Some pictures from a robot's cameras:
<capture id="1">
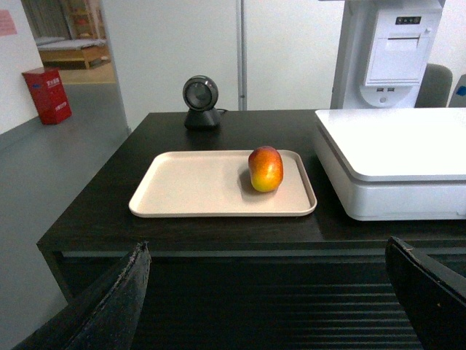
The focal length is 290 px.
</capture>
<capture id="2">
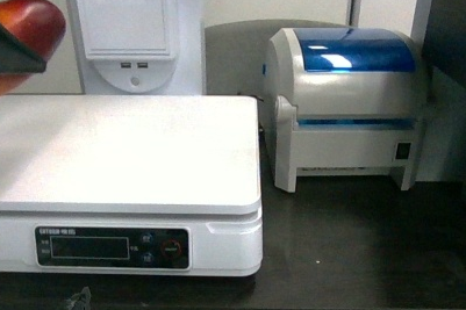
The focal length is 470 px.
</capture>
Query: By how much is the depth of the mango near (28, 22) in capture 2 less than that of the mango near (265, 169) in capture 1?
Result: 14.8 cm
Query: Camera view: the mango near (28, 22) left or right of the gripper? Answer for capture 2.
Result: Left
